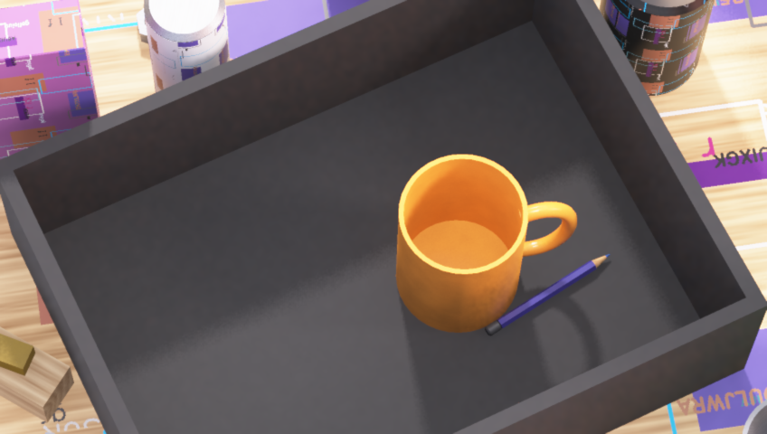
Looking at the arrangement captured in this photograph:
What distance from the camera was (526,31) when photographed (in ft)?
6.556

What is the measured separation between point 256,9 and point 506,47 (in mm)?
176

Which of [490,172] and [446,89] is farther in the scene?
[446,89]

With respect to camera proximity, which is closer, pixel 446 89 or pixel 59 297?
pixel 59 297

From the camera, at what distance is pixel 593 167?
6.428 ft

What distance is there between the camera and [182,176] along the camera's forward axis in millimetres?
1953

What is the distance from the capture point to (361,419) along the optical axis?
1.888 meters

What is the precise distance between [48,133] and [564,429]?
396 mm

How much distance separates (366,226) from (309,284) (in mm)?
57

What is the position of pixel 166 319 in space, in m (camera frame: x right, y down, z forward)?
(-0.144, 0.068, 1.913)

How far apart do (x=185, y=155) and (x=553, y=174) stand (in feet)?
0.821

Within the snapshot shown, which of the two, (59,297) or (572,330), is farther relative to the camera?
(572,330)

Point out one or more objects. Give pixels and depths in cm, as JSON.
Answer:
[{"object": "mug", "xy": [467, 234], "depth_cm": 193.5}]

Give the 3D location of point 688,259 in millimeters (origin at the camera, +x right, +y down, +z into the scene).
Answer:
(200, 28, 1884)

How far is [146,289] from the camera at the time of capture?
192.1cm

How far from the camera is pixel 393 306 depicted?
191.9 centimetres

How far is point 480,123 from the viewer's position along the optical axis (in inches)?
77.59

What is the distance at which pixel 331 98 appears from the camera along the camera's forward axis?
1959mm
